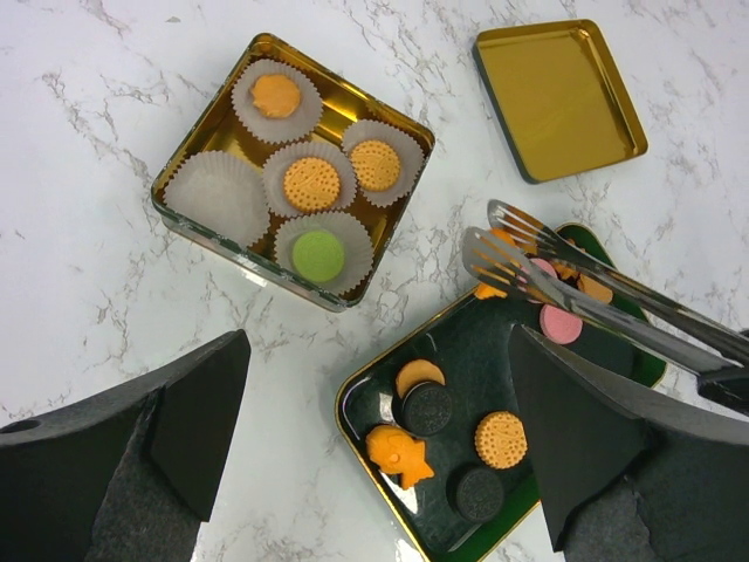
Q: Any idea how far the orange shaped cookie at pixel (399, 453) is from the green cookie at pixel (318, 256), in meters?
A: 0.172m
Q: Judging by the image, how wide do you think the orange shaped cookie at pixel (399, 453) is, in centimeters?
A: 3.4cm
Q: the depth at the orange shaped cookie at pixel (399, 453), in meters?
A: 0.365m
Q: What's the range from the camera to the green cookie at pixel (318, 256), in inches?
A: 15.1in
